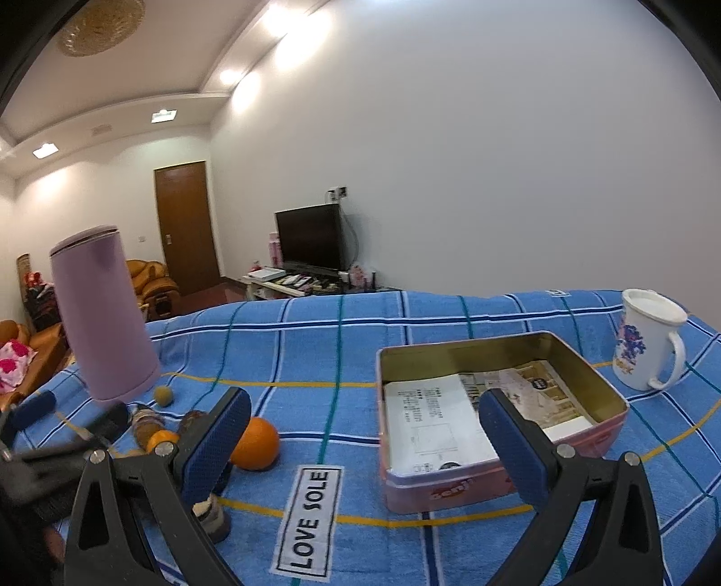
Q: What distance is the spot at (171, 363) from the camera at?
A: around 34.1 cm
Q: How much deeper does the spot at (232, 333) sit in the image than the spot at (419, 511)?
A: around 19.9 cm
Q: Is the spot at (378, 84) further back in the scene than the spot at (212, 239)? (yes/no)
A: no
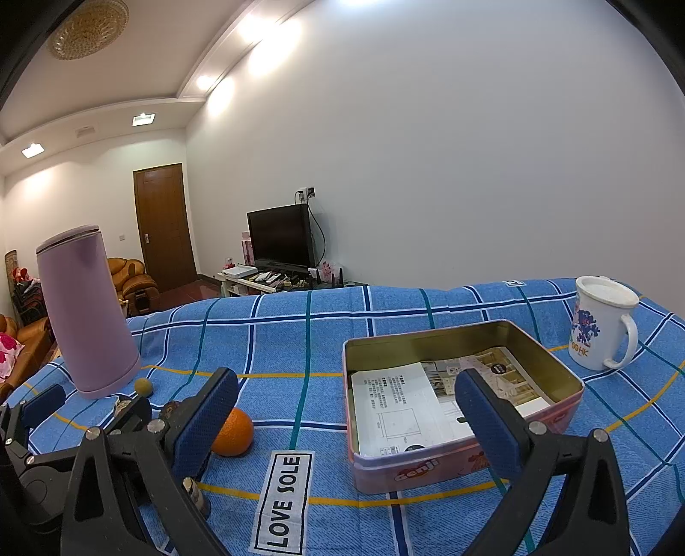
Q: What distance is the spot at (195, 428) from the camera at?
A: around 6.9 cm
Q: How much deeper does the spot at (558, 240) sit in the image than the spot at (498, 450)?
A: around 79.2 cm
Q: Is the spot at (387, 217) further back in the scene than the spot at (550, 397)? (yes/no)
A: yes
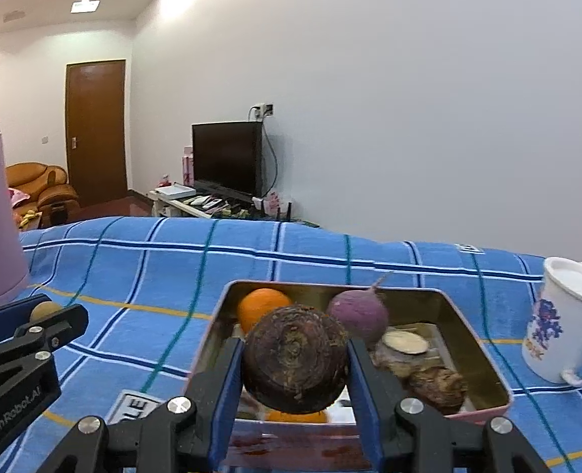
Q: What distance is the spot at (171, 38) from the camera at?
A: around 253.6 cm
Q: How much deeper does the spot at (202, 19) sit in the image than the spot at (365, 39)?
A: around 89.3 cm
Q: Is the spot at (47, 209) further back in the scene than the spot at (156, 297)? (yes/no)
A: yes
